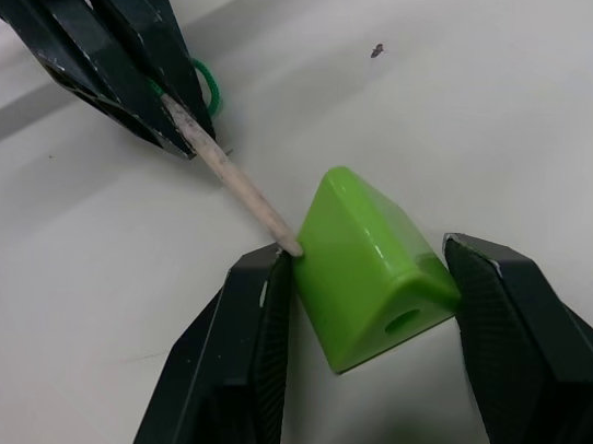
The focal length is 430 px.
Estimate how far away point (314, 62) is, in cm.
14.1
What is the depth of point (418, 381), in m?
0.089
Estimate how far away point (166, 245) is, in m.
0.110
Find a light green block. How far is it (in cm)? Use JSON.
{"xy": [365, 269], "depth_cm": 7.5}
